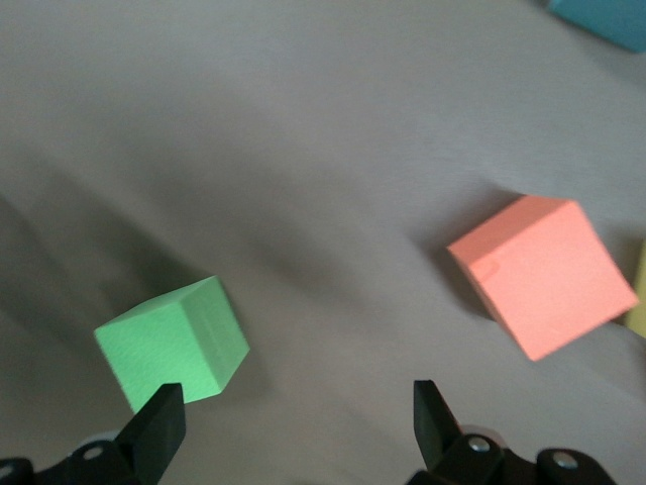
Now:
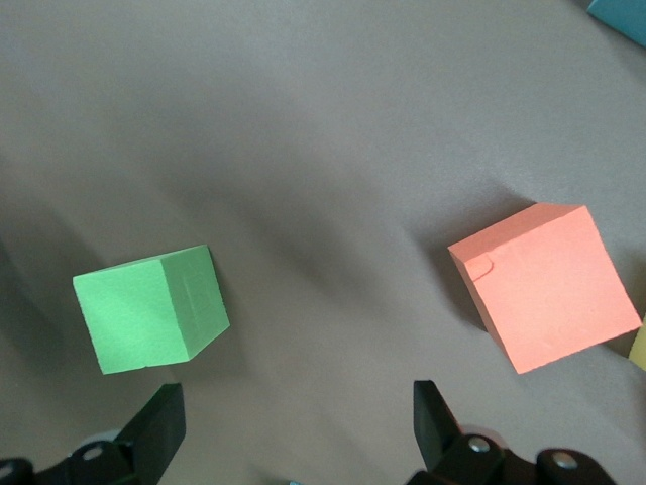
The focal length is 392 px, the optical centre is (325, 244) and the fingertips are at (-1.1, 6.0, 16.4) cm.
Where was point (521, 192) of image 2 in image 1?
[510, 187]
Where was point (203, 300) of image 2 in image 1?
[222, 331]
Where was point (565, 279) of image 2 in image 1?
[564, 269]
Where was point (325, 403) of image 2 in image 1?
[350, 409]
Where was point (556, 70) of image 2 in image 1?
[528, 68]
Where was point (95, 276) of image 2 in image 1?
[117, 325]
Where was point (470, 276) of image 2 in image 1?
[476, 277]
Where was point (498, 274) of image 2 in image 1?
[502, 273]
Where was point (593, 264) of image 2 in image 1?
[588, 253]
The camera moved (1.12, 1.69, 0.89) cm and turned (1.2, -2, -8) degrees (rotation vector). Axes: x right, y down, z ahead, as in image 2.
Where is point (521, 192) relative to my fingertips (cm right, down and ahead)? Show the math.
Match in image 1: (510, 187)
Lens distortion: small
With the camera's turn undone = (510, 187) rotated by (-1.2, 2, 8) degrees = (532, 222)
Shift in y = 222 - 192 = 30 px
Pixels from centre = 222 - 244 = -22 px
Depth = (focal length * move down - pixels from centre * move ahead) / shift = (392 * 1.69 - (-22) * 0.89) / 30 = (662.48 - (-19.58)) / 30 = 682.06 / 30 = 22.7 cm
Right of the camera ≈ 11.5 cm
Down from the camera ≈ -3.0 cm
From the fingertips = (right, down, depth) - fingertips = (11.5, -3.0, 22.7) - (-1.1, 6.0, 16.4) = (12.6, -9.0, 6.3) cm
Between the fingers? no
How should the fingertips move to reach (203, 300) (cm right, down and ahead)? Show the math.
Match in image 1: (222, 331)
Lens distortion: small
With the camera's turn undone = (222, 331) rotated by (-1.2, 2, 8) degrees = (224, 325)
Shift in y = 325 - 300 = 25 px
Pixels from centre = 325 - 244 = 81 px
Depth = (focal length * move down - pixels from centre * move ahead) / shift = (392 * 1.69 - 81 * 0.89) / 25 = (662.48 - 72.09) / 25 = 590.39 / 25 = 23.6 cm
Right of the camera = (x - centre x) * depth / focal length = (203 - 325) * 23.6 / 392 = -7.3 cm
Down from the camera = (y - centre y) * depth / focal length = (300 - 244) * 23.6 / 392 = 3.4 cm
From the fingertips = (right, down, depth) - fingertips = (-7.3, 3.4, 23.6) - (-1.1, 6.0, 16.4) = (-6.2, -2.6, 7.2) cm
Between the fingers? no
